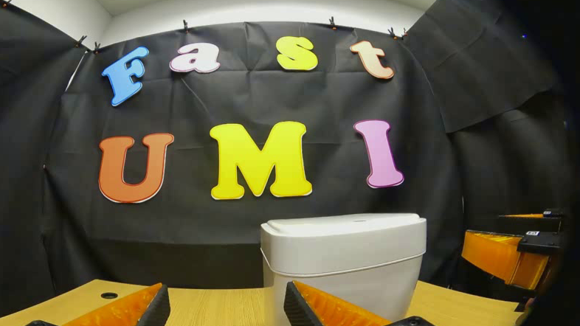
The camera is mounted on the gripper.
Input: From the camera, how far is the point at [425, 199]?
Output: Roughly 0.796 meters.
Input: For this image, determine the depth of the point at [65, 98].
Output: Roughly 0.628 meters.
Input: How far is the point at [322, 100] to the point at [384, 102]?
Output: Roughly 0.277 meters.
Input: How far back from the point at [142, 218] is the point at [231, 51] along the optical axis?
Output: Roughly 0.287 meters.
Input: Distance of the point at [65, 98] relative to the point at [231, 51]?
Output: Roughly 0.770 meters.
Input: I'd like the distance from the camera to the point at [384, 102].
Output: Roughly 0.931 meters.
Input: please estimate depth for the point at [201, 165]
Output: Roughly 0.735 meters.
